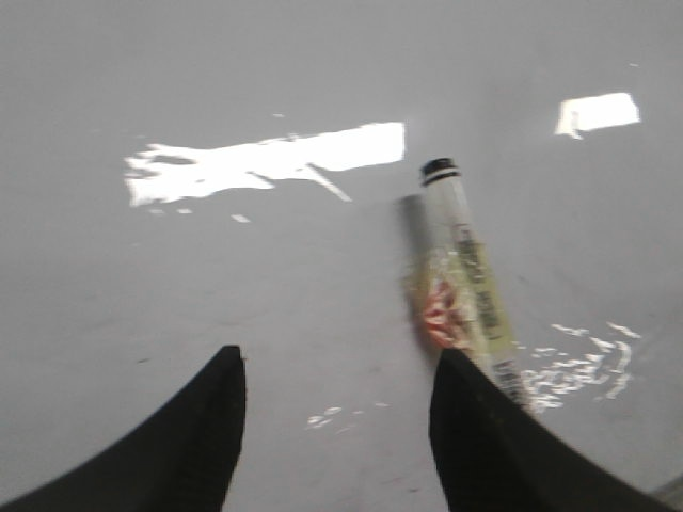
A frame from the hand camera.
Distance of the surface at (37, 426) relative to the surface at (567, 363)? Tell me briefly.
Roughly 205 millimeters.

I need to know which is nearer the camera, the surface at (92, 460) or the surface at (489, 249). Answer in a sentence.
The surface at (92, 460) is in front.

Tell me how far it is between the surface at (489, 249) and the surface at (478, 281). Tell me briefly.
Estimated: 21 millimeters.

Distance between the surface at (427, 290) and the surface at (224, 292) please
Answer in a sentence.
It comes to 84 millimeters.

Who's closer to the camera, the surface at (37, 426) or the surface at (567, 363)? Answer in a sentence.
The surface at (37, 426) is in front.

